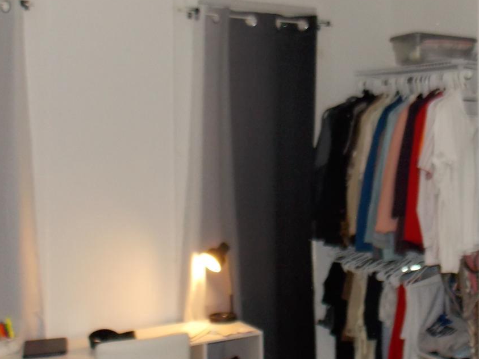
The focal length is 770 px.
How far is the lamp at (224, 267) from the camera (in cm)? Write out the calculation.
Edge pixels: (215, 246), (223, 322)
True size ~ 38.7 cm
Size in the image = sqrt((223 - 215)**2 + (322 - 246)**2) = 76 px
Depth = focal length * true size / size in the image = 770 * 38.7 / 76 = 392.1 cm
